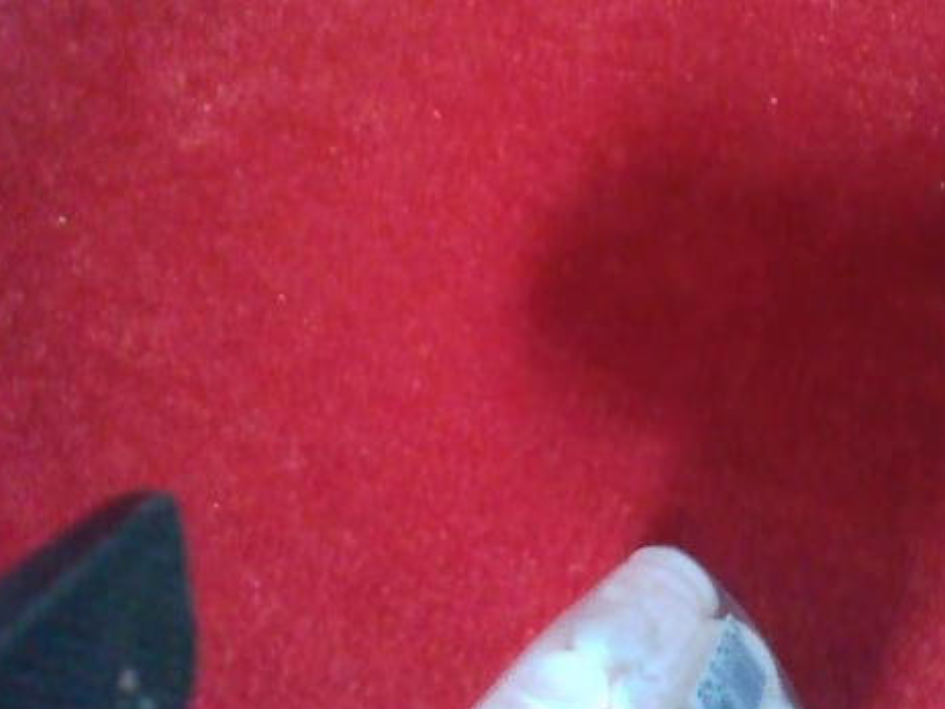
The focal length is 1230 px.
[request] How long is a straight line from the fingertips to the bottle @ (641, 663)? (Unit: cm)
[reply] The distance separating the bottle @ (641, 663) from the fingertips is 1.1 cm.
